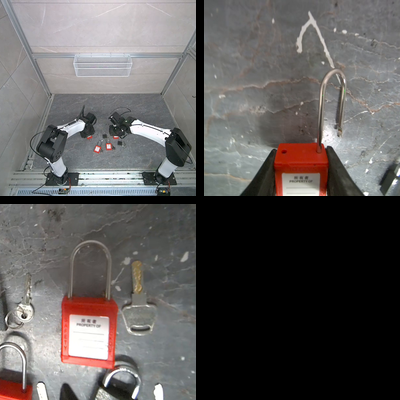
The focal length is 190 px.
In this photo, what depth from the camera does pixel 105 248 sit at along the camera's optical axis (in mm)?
144

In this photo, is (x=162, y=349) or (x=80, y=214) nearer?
(x=80, y=214)

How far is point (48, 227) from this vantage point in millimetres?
146

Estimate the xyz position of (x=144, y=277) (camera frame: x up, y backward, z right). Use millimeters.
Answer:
(18, -164, 31)

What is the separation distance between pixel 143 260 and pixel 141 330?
1.98 inches

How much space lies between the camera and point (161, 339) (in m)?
0.176

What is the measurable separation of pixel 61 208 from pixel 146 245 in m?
0.067

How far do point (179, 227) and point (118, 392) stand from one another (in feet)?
0.408

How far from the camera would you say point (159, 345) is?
17.8 cm

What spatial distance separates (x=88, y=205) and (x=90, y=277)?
0.169 ft

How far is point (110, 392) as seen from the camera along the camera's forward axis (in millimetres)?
173

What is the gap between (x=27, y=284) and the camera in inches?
6.10

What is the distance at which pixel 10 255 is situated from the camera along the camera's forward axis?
14.8 centimetres

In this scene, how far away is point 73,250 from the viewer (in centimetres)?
15.3

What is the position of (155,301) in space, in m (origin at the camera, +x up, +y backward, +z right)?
(0.001, -0.169, 0.039)

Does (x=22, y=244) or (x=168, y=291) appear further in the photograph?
(x=168, y=291)

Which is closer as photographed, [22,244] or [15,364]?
[22,244]

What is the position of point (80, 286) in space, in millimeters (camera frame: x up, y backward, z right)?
(12, -160, -15)

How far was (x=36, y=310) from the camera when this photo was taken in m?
0.162

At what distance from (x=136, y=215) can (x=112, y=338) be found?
8.4 cm

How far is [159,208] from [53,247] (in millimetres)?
78
